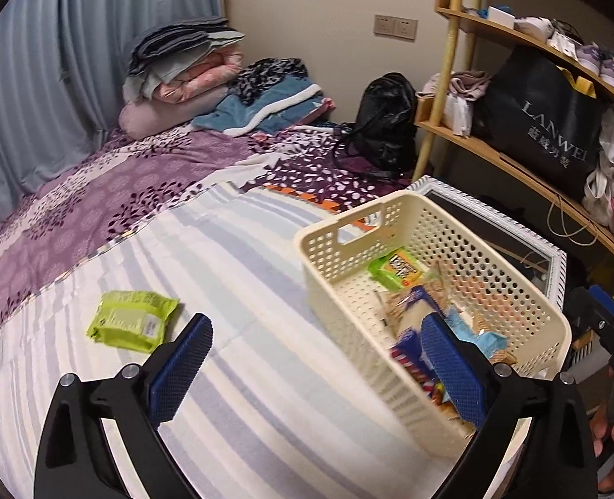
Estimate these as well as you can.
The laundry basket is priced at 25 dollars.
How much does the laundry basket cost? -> The laundry basket costs 25 dollars.
I want to know how far the basket near (406,236) is from the camera. -> 36.0cm
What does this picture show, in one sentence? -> It shows a pair of blue-padded grippers above a striped bed, with a green packet on the sheet and a basket of packaged items beside it.
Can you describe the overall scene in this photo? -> Two black grippers with blue pads reach over a bed covered with a striped sheet, where a green packet lies near a cream plastic basket holding assorted packets. Patterned purple bedding, folded clothes and a black bag are farther back. A curtain hangs on the left, and wooden shelves with bags and shoes stand on the right.
